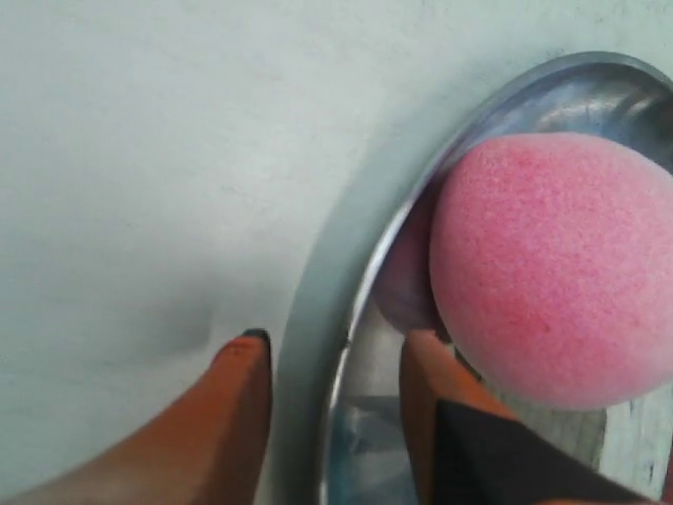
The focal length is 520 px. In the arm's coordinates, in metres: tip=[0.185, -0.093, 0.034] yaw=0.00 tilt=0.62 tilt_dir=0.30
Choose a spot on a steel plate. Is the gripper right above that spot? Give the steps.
Steel plate: pixel (363, 443)
Where the gripper would land: (275, 324)
Offset right in the image ~ 0.017 m
Offset up in the image ~ -0.032 m
Image right, in the arm's axes = (cos(yaw), sin(yaw)) = (cos(0.00), sin(0.00)) = (1.000, 0.000)
Image up, in the arm's axes = (-sin(yaw), cos(yaw)) = (0.000, 1.000)
Move = offset right * image right + offset up * image up = 0.017 * (1.000, 0.000) + (-0.032) * (0.000, 1.000) = (0.017, -0.032) m
New position = tip + move = (0.185, -0.093) + (0.017, -0.032) = (0.202, -0.125) m
Distance to move = sqrt(0.017**2 + (-0.032)**2) = 0.036 m
Lined up (within 0.02 m)? 0.036 >= 0.02, so no
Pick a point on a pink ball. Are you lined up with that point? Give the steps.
Pink ball: pixel (557, 264)
Where the gripper would land: (275, 324)
Offset right in the image ~ 0.050 m
Offset up in the image ~ 0.022 m
Image right, in the arm's axes = (cos(yaw), sin(yaw)) = (cos(0.00), sin(0.00)) = (1.000, 0.000)
Image up, in the arm's axes = (-sin(yaw), cos(yaw)) = (0.000, 1.000)
Move = offset right * image right + offset up * image up = 0.050 * (1.000, 0.000) + 0.022 * (0.000, 1.000) = (0.050, 0.022) m
New position = tip + move = (0.185, -0.093) + (0.050, 0.022) = (0.235, -0.071) m
Distance to move = sqrt(0.050**2 + 0.022**2) = 0.055 m
Lined up (within 0.02 m)? 0.055 >= 0.02, so no
